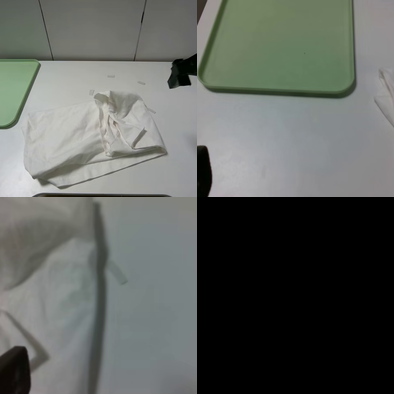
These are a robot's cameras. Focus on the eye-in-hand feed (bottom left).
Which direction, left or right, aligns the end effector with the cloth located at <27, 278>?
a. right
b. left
b
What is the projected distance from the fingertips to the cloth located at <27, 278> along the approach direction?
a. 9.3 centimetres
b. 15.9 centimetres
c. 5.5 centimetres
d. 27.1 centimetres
b
